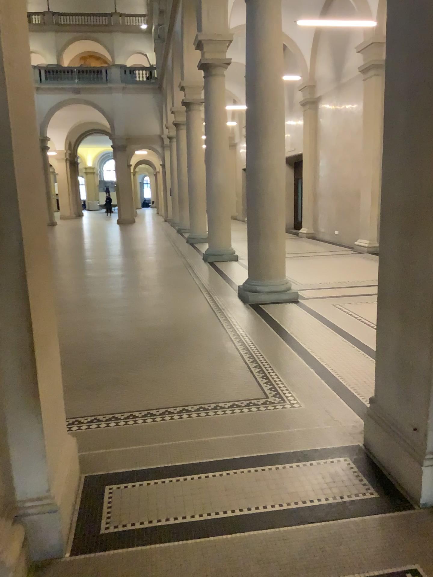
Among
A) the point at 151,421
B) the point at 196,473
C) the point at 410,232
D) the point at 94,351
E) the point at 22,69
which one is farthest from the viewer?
the point at 94,351

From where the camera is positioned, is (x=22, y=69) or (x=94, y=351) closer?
(x=22, y=69)

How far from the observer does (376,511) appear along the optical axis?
2.26m

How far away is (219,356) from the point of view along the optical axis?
4.44 metres

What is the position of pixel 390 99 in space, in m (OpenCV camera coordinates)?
(0.85, -0.89, 2.33)

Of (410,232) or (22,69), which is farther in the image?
(410,232)

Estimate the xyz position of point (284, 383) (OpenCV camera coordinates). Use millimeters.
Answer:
(543, 801, 3797)

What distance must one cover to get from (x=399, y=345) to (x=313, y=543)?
3.46 ft

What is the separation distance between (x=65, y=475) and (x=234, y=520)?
81 centimetres

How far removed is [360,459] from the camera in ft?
8.81

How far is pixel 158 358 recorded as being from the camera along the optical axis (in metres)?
4.45

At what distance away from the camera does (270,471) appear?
261 cm

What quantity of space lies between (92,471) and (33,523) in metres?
0.63

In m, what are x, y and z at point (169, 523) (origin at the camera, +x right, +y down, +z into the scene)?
(-0.22, 1.12, 2.22)

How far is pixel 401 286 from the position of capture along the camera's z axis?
2.47 m

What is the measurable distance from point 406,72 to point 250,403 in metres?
2.33

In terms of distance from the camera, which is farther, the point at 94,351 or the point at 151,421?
the point at 94,351

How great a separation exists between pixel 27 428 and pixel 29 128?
1.22 metres

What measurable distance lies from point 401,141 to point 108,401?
263 centimetres

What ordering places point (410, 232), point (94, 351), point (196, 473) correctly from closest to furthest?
1. point (410, 232)
2. point (196, 473)
3. point (94, 351)

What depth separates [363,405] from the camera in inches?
132

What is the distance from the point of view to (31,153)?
6.20 feet

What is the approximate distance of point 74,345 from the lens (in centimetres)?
475
